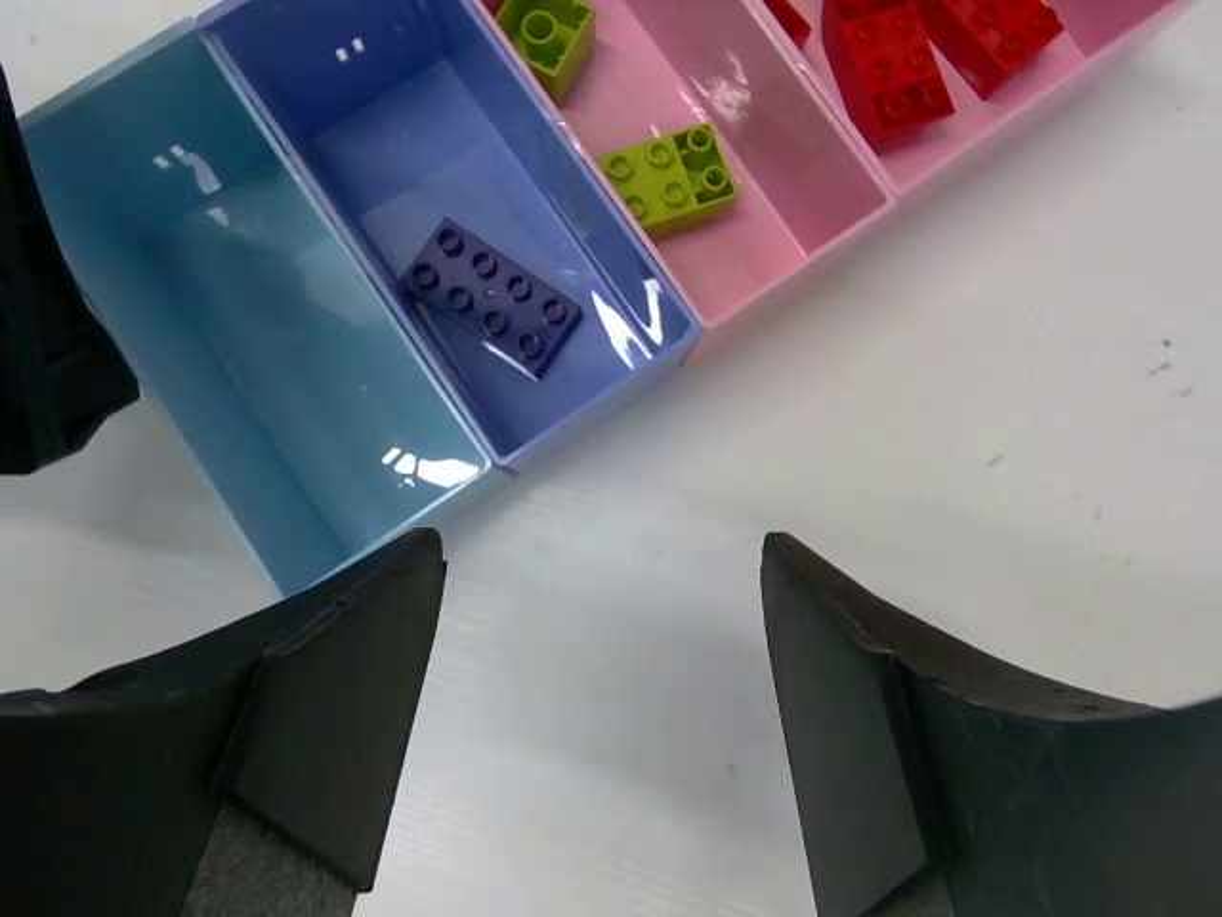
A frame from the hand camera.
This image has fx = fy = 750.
### The dark purple lego at column 461, row 276 is fixed in place; which horizontal direction should the pink tray at column 673, row 65 be shifted to reach it?
left

### For a robot that picked up the dark purple lego at column 461, row 276, which way would it carry it to reach the green lego at column 673, row 180, left or right in the frame?
right

### Is the width of the dark purple lego at column 461, row 276 small enough for fingers that open to 2 centimeters? Return a boolean.
false

### relative to the dark purple lego at column 461, row 276, is the pink tray at column 673, row 65 down or up in the photo
up

